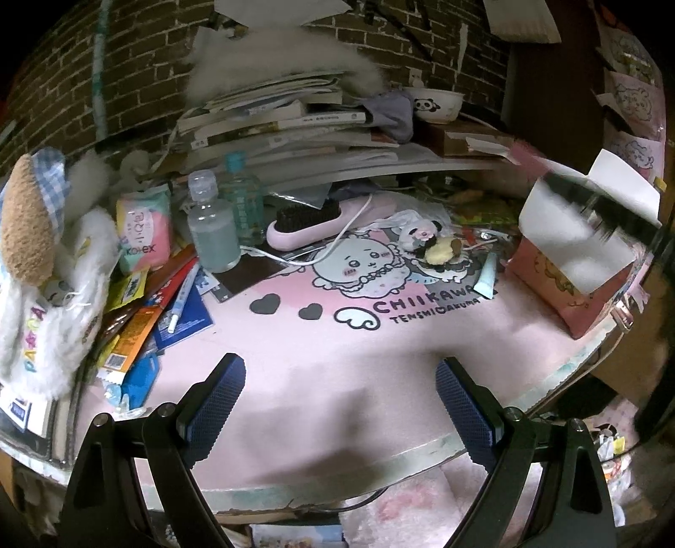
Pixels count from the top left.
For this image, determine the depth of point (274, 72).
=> 306 mm
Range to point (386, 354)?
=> 199 mm
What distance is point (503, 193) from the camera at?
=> 424 mm
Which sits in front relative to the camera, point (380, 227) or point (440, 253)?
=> point (440, 253)
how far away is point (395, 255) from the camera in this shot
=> 301 mm
